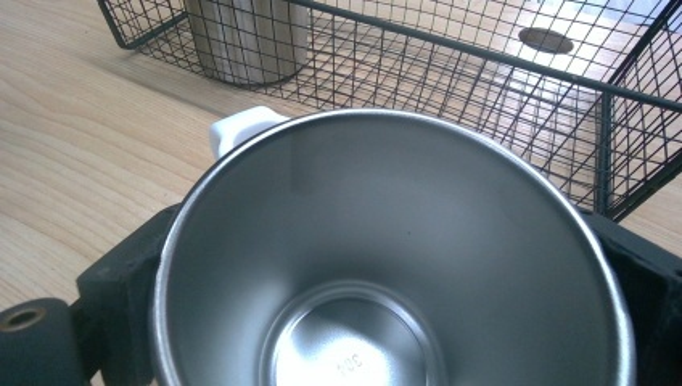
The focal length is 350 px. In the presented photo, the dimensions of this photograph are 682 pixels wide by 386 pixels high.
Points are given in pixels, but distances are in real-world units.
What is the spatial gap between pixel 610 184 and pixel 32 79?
0.413m

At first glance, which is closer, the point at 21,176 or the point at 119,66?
the point at 21,176

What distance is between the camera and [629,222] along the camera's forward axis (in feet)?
0.655

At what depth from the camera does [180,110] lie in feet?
0.811

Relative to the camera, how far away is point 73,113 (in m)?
0.242

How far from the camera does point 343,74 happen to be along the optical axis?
0.279 m

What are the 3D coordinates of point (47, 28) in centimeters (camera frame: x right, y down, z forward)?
(-26.4, -14.8, 31.4)

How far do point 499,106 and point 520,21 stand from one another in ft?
0.519

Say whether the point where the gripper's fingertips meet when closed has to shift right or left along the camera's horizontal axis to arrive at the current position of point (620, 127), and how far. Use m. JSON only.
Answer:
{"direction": "right", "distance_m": 0.191}

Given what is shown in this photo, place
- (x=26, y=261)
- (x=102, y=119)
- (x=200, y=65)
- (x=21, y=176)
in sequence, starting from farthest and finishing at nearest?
(x=200, y=65), (x=102, y=119), (x=21, y=176), (x=26, y=261)

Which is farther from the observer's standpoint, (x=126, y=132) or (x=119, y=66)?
(x=119, y=66)

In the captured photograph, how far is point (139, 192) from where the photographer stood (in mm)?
201

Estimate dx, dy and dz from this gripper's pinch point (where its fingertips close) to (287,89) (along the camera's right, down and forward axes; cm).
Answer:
(-4.9, -8.5, 15.3)

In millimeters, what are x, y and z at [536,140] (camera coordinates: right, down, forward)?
(134, -35, 238)

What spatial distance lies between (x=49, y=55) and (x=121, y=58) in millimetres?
59

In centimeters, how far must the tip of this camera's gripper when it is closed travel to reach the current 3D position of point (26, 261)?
17.8

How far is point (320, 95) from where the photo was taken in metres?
0.263

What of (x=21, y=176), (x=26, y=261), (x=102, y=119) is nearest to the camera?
(x=26, y=261)

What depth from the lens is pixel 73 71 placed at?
27.3 cm

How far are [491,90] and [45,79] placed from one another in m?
0.344

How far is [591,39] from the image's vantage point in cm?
33.6

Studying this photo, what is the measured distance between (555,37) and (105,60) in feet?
1.334

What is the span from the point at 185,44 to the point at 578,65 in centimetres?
34.4

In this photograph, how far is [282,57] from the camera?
25.5 cm

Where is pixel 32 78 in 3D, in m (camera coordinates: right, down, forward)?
(-0.236, -0.088, 0.267)

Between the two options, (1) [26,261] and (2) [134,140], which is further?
(2) [134,140]

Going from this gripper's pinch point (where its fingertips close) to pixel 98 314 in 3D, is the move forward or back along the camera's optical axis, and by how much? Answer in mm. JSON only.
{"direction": "back", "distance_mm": 54}
